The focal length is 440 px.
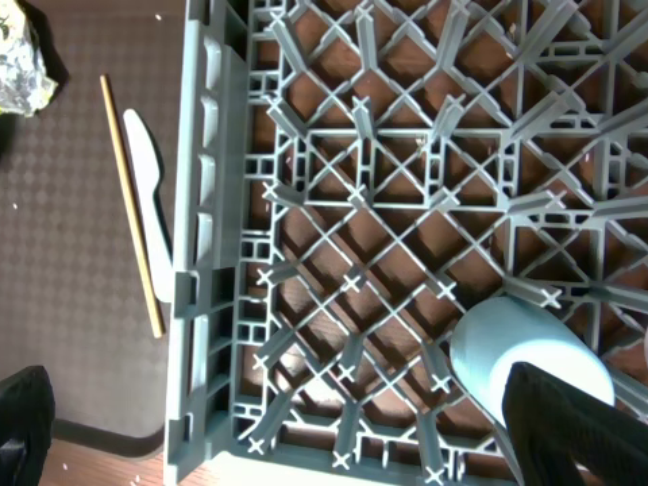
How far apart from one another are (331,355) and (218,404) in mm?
100

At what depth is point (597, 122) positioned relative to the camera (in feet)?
1.022

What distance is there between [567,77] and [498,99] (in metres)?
0.046

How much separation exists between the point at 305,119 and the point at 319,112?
1.5 cm

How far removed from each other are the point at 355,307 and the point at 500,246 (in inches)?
4.48

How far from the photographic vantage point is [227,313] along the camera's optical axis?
0.349 metres

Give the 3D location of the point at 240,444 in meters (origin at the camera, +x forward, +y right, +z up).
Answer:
(0.355, -0.069, -0.166)

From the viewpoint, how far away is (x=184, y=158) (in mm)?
267

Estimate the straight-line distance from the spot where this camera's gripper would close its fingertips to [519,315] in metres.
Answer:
0.218

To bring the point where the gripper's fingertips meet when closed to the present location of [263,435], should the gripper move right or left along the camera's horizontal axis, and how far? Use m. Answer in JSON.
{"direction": "left", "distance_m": 0.031}

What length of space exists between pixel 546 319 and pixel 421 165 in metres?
0.134

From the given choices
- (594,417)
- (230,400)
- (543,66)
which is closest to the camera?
(594,417)

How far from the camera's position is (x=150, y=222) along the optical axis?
367 mm

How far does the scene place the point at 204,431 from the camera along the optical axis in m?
0.317

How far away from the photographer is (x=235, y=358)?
35.1 cm

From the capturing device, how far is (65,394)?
38.6 cm

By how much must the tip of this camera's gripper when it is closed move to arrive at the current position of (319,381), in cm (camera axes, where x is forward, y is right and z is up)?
(25.4, 0.5, -7.5)

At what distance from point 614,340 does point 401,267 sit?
14.8cm

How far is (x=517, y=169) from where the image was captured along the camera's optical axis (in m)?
0.321

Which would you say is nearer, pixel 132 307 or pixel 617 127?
pixel 617 127

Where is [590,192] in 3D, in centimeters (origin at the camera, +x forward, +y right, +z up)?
(31.8, 18.2, 3.5)

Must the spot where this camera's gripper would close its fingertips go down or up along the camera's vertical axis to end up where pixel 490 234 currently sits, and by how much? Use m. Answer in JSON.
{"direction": "up", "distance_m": 0.041}

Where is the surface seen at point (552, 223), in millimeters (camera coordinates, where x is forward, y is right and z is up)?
(319, 157, 14)

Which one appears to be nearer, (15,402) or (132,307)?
(15,402)

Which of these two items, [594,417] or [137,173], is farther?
[137,173]

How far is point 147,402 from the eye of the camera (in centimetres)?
37.4

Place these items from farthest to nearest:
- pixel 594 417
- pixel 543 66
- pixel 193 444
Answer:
1. pixel 543 66
2. pixel 193 444
3. pixel 594 417
